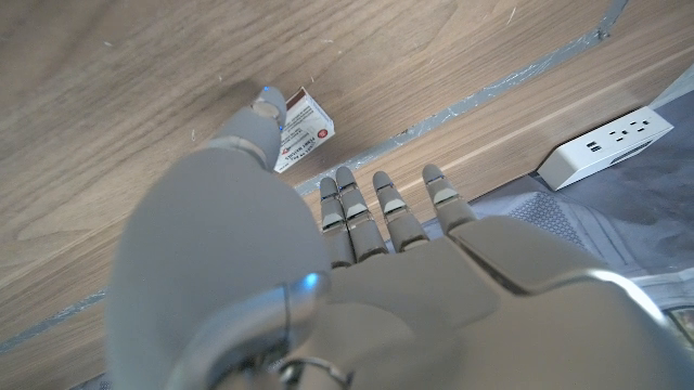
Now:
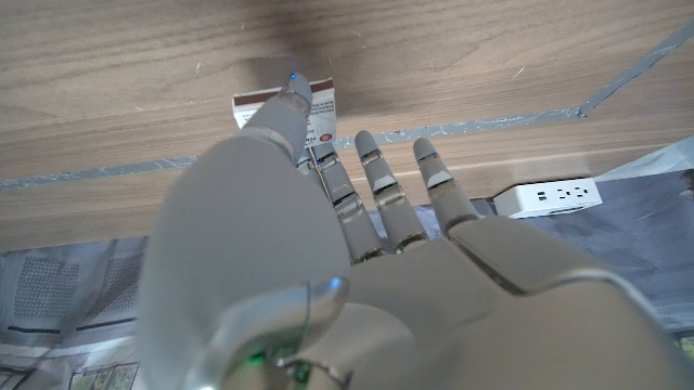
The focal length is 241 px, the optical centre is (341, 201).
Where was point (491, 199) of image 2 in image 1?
[535, 173]
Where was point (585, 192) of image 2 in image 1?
[645, 124]
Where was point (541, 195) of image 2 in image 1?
[593, 146]
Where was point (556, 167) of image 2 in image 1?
[597, 109]
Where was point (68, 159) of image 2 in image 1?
[110, 270]
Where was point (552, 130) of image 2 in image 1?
[575, 67]
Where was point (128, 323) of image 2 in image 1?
out of view
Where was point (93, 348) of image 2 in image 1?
out of view
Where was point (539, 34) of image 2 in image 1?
out of view
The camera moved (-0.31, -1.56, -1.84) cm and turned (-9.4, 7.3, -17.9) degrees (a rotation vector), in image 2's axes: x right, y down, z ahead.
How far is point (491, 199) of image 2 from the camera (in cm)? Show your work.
Match in image 1: (535, 173)
Lens distortion: small
Corrected for the turn = (535, 173) rotated by (9.4, -7.3, 17.9) degrees = (496, 190)
Disparity in y = 190 − 199 = -9 px, too small to triangulate
Depth ≈ 48.9 cm
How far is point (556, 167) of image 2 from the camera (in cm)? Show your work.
Match in image 1: (597, 109)
Lens distortion: small, but non-square pixels can throw off triangulation
Depth ≈ 36.9 cm
